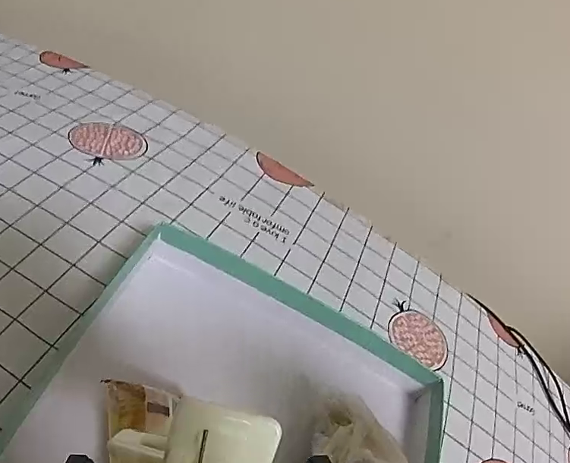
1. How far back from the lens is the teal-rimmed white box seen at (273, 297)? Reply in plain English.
As far as I can tell, the teal-rimmed white box seen at (273, 297) is 312 millimeters from the camera.
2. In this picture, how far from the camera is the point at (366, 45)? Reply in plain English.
The camera is separated from the point at (366, 45) by 427 millimeters.
